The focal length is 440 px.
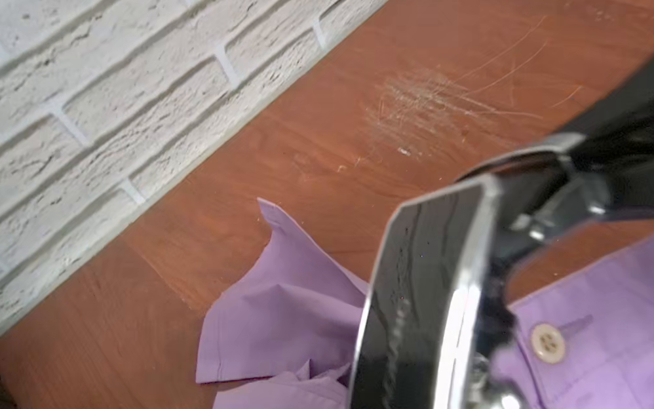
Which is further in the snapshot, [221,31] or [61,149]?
[221,31]

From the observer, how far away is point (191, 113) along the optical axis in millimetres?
566

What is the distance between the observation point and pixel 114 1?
0.48 m

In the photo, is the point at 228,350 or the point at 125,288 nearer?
the point at 228,350

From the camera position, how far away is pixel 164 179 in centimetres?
57.2

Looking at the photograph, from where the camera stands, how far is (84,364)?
420 mm

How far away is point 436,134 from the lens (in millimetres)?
449

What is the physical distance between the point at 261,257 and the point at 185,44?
0.883ft

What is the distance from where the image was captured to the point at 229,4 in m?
0.55

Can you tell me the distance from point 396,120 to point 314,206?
0.13 m

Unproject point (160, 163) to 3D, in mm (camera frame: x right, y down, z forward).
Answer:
(-192, -42, 563)

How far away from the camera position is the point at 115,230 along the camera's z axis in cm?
54.9

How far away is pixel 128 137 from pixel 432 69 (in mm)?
349

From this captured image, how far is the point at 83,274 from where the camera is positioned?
0.49 m

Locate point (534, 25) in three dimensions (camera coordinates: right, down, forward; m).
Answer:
(0.246, -0.197, 0.510)

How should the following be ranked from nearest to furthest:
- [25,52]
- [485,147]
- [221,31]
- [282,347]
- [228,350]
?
1. [282,347]
2. [228,350]
3. [485,147]
4. [25,52]
5. [221,31]

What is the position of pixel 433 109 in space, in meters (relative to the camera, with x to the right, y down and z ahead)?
(0.117, -0.095, 0.475)

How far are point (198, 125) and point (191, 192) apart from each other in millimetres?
95

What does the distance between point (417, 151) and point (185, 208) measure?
25.8 centimetres

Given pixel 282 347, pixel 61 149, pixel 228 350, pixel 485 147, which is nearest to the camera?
pixel 282 347

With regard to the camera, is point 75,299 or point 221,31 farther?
point 221,31

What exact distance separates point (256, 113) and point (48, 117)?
0.22 metres

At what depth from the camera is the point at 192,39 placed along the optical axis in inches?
21.28
